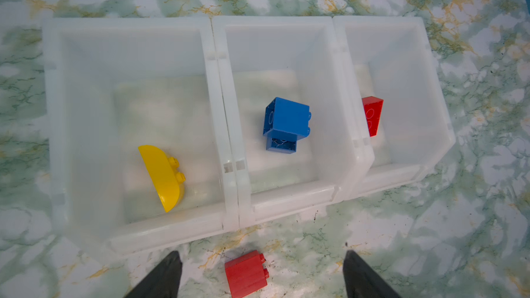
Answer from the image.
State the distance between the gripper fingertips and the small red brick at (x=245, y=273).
5.4 inches

